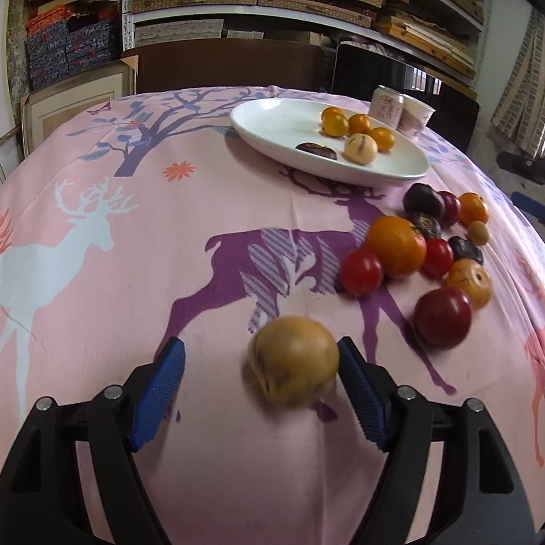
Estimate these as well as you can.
Which side should I shove the pink patterned cloth located at <143, 226> from, right or left, so it slides out of the frame across the more distant side edge? Return JSON.

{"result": "left"}

If you stood in front of the camera, facing it, which way, left or right, would you turn your head to look straight at the dark fruit located at <443, 313>? Return JSON.

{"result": "left"}

Stitching this image onto the right end of a panorama, would the brownish-yellow round fruit located at <478, 231> sit nearer the stitch line than the far edge? Return JSON.

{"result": "no"}

I want a half-size crop that includes the part of the pink patterned cloth located at <143, 226>. Which half do I discard, right or left? Return JSON.

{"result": "right"}

If I tell someone standing where the camera is to look left of the dark fruit located at <443, 313> to find the round yellow-brown speckled fruit located at <292, 356>, is that correct advice? Return JSON.

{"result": "yes"}

Which way should the gripper drift, left or right, to bump into the brownish-yellow round fruit located at <478, 231>? Return JSON.

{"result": "right"}

